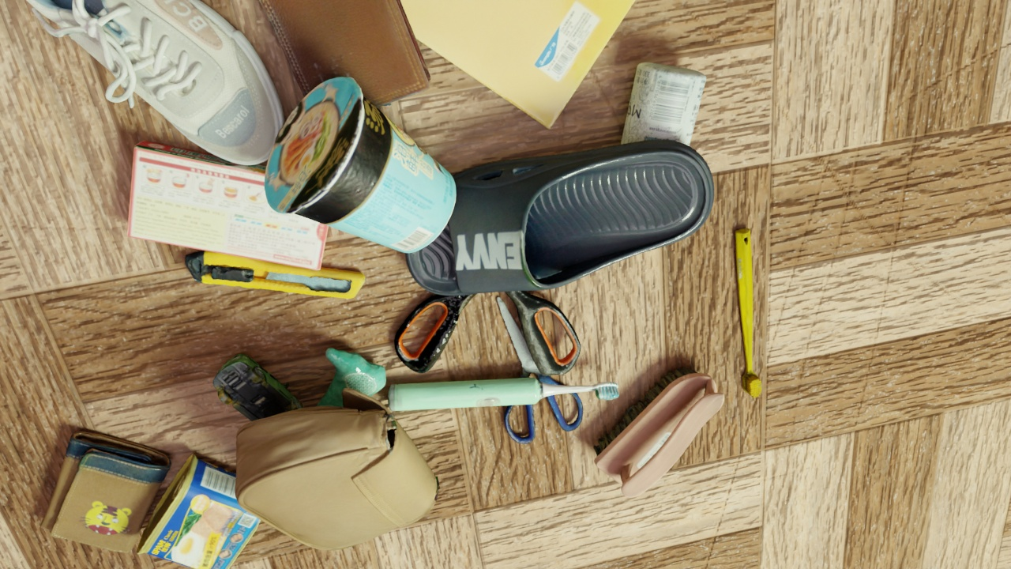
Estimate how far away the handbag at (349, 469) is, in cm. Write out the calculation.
Edge pixels: (235, 482), (438, 482)
Actual span across the view ≈ 18.3 cm
Span in pixels = 438 - 235 = 203 px
Focal length ≈ 720 px
Depth = focal length · actual span / span in pixels = 720 · 18.3 / 203 = 64.9 cm
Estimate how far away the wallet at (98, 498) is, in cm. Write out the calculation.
Edge pixels: (124, 439), (89, 545)
Actual span across the view ≈ 10.6 cm
Span in pixels = √((124 - 89)² + (545 - 439)²) = 112 px
Depth = focal length · actual span / span in pixels = 720 · 10.6 / 112 = 68.1 cm
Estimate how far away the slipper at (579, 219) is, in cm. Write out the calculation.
Edge pixels: (405, 255), (709, 213)
Actual span across the view ≈ 25.0 cm
Span in pixels = √((709 - 405)² + (255 - 213)²) = 307 px
Depth = focal length · actual span / span in pixels = 720 · 25.0 / 307 = 58.6 cm
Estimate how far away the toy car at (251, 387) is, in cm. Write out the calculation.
Edge pixels: (231, 358), (294, 409)
Actual span across the view ≈ 7.5 cm
Span in pixels = √((294 - 231)² + (409 - 358)²) = 81 px
Depth = focal length · actual span / span in pixels = 720 · 7.5 / 81 = 66.7 cm
